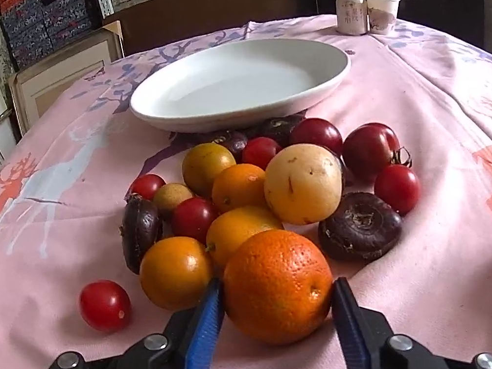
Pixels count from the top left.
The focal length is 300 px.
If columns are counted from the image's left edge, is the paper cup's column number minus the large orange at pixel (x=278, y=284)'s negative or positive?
positive

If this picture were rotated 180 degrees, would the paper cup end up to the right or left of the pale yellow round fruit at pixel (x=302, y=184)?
left

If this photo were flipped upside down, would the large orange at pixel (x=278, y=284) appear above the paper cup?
yes

